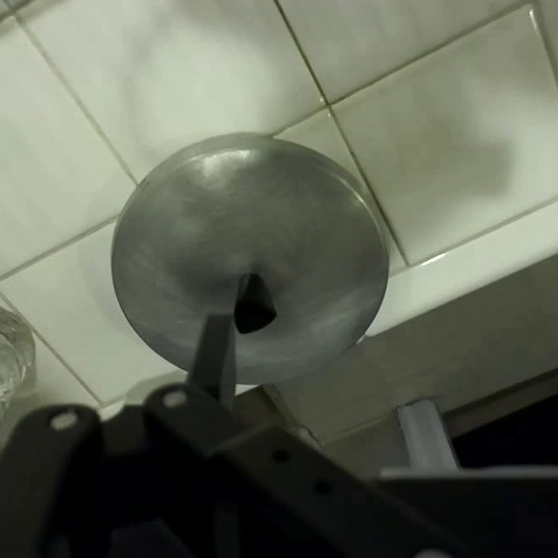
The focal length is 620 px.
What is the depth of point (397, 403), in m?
1.682
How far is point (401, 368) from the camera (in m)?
1.620
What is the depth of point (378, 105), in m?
0.319
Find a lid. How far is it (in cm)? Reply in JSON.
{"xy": [217, 227], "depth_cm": 32.3}
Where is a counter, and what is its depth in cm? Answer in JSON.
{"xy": [488, 118], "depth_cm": 32.5}
